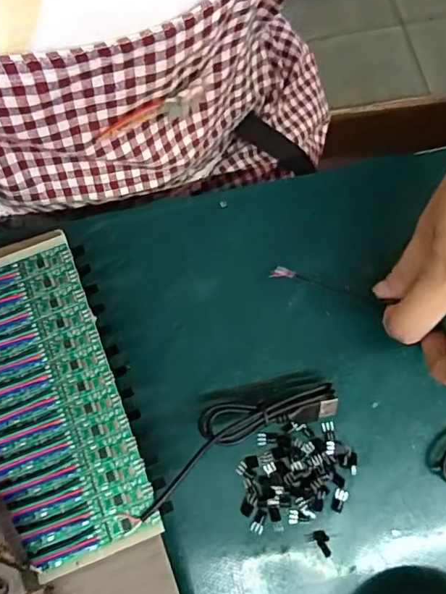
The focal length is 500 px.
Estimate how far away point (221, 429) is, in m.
0.26
